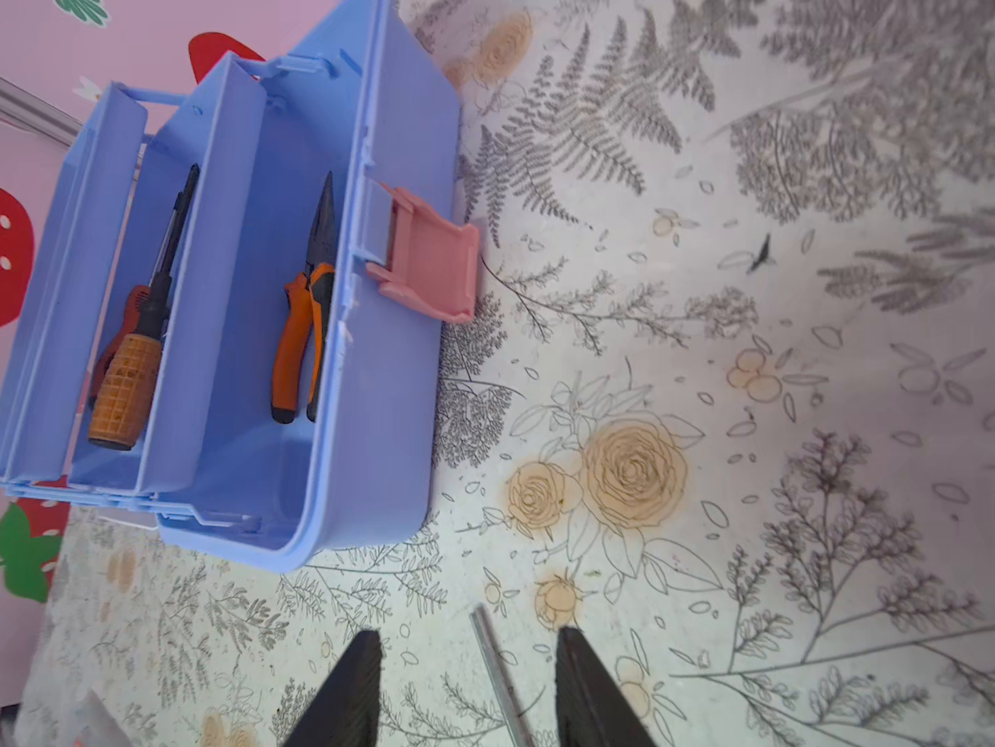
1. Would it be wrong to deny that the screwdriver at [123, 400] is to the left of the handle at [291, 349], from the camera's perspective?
yes
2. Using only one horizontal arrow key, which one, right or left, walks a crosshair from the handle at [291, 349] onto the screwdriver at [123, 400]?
left
